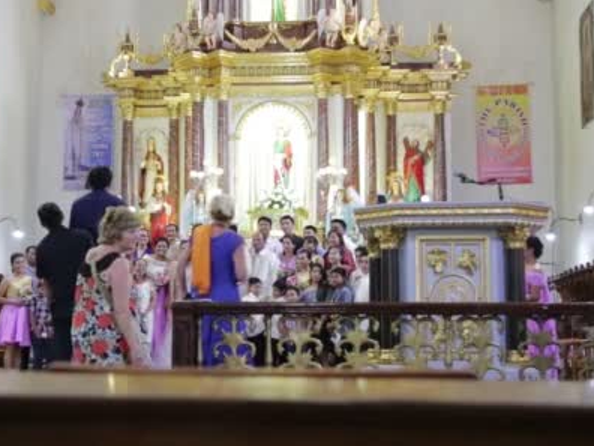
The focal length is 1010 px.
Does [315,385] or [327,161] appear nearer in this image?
[315,385]

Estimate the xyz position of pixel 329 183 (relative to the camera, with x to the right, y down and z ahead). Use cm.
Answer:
(54, -66, 1721)

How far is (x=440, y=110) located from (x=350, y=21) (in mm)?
2232

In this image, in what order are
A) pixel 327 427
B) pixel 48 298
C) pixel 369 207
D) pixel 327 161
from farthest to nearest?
pixel 327 161 → pixel 369 207 → pixel 48 298 → pixel 327 427

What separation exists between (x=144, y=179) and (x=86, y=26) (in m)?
3.65

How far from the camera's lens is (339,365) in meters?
5.88

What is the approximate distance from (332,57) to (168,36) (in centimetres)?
319

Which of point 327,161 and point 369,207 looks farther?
point 327,161

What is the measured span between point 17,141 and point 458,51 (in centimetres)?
830

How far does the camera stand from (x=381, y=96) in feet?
59.1

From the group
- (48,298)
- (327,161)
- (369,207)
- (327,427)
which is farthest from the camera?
(327,161)

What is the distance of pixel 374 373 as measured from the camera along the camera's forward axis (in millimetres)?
1997

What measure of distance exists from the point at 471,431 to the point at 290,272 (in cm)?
764

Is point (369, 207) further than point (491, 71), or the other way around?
point (491, 71)

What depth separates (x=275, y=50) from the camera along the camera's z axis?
17.6 m

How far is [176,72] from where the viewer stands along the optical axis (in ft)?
58.7

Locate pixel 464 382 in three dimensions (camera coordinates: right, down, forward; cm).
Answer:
(24, 23, 147)

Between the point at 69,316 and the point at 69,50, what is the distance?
1452 centimetres

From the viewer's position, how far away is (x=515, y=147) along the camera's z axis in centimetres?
1871

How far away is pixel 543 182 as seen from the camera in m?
18.8

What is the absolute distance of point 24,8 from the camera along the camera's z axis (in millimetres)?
18862

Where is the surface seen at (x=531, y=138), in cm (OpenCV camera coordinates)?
(429, -154, 1877)

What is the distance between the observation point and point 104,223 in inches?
194
